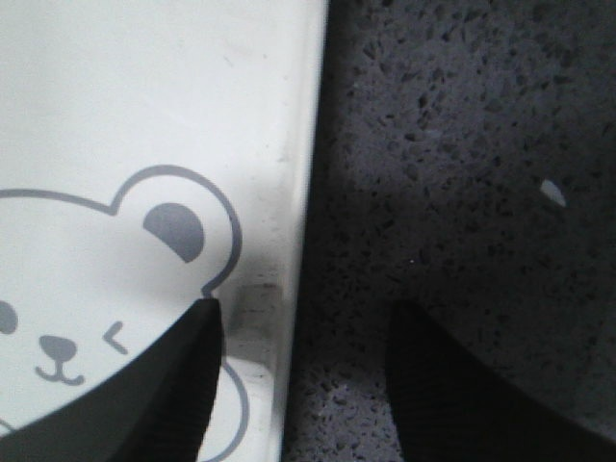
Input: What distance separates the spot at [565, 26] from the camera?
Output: It's roughly 9.8 cm from the lens.
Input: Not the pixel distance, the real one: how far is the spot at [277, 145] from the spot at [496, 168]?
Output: I get 5.0 cm.
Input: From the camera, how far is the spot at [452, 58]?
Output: 10.4 cm, roughly.
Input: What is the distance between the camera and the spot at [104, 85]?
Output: Approximately 11.6 cm.
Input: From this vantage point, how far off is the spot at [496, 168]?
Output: Somewhere near 10.9 cm.
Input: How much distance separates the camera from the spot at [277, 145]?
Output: About 11.3 cm.
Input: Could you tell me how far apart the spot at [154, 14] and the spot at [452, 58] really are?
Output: 6.8 cm or so.
